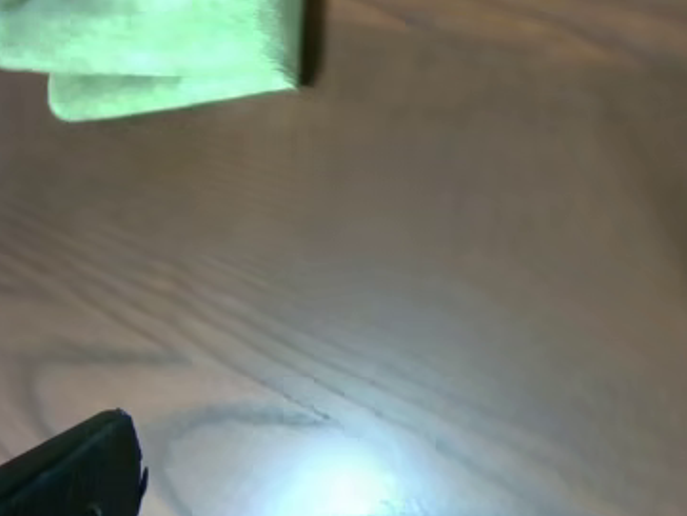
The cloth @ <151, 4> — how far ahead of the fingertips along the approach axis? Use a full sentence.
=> The fingertips would come level with the cloth @ <151, 4> after a forward move of 0.231 m.
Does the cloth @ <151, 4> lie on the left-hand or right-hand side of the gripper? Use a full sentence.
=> Compared with the jaws, the cloth @ <151, 4> is off to the left.
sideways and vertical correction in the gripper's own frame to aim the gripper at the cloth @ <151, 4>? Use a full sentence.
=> To line the gripper up with the cloth @ <151, 4> in its own frame, it should move 0.132 m to the left and 0.048 m up.
